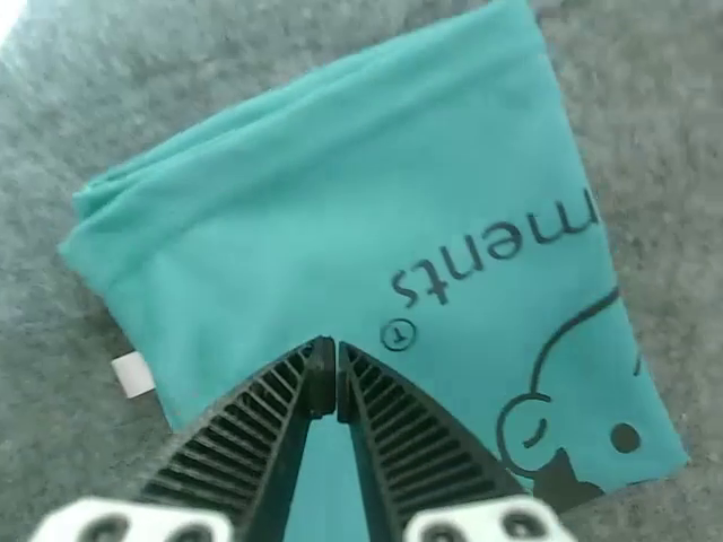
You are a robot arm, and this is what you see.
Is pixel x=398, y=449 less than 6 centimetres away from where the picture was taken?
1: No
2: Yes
1
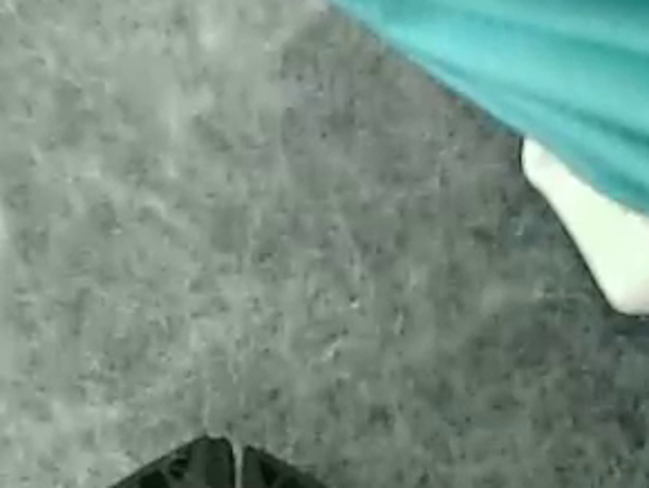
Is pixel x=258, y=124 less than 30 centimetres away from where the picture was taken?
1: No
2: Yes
2
